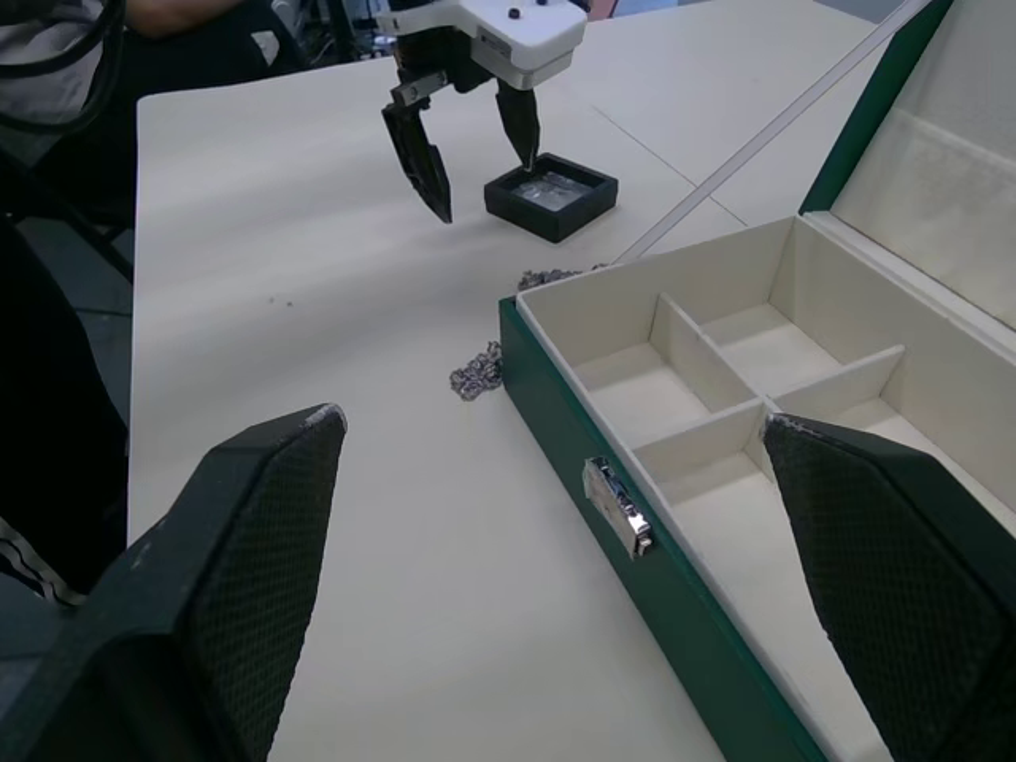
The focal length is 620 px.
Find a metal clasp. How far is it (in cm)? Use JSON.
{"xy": [605, 491], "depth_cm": 21.2}
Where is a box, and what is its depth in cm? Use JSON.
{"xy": [859, 313], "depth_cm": 28.9}
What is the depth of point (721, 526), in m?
0.25
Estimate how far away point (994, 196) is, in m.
0.25
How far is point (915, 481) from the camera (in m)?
0.07
